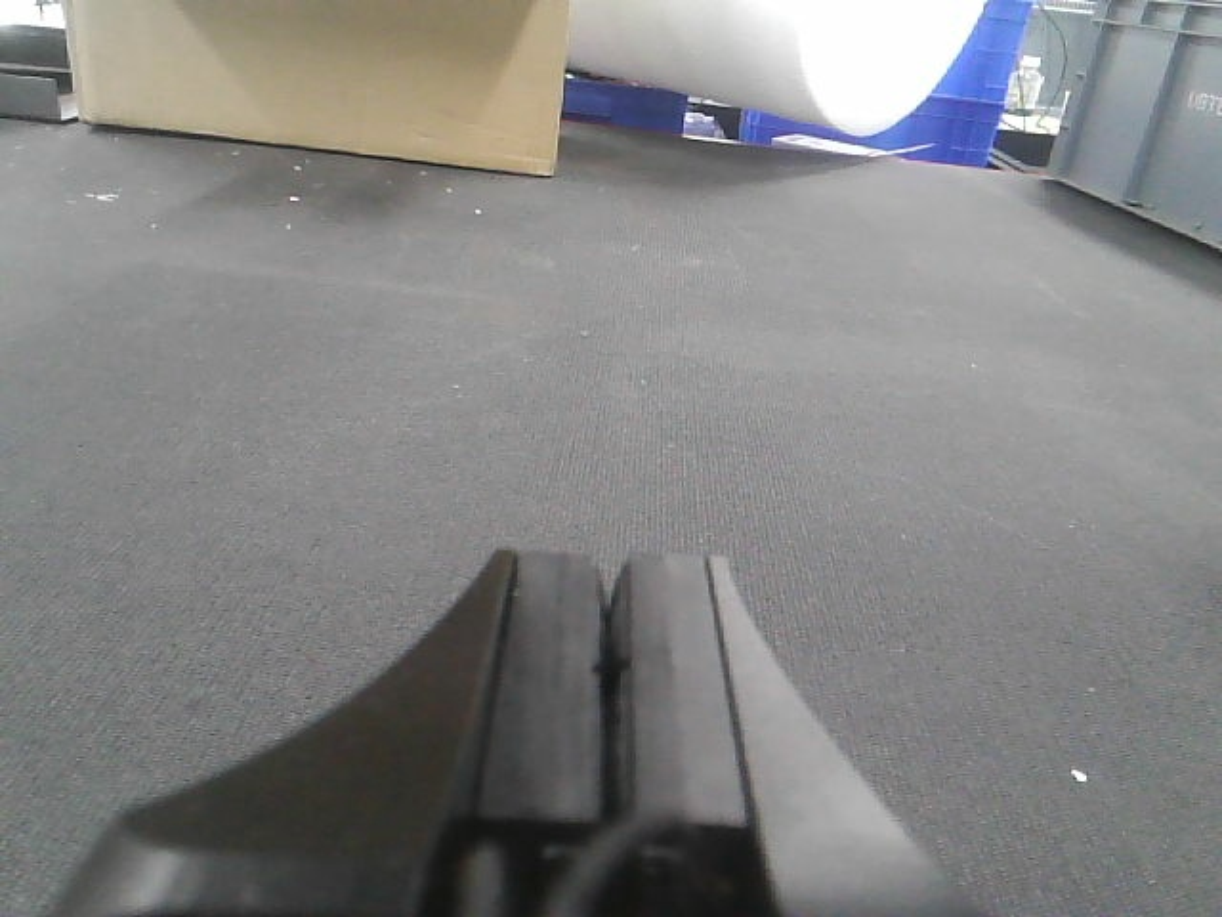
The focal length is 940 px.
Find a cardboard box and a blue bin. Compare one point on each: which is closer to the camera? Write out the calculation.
Cardboard box: pixel (434, 81), depth ~ 92.1 cm
Blue bin: pixel (957, 123), depth ~ 149.9 cm
Comparison: 92.1 < 149.9
Answer: cardboard box
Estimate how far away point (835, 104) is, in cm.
106.9
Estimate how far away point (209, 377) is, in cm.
46.6
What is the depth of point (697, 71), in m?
1.087
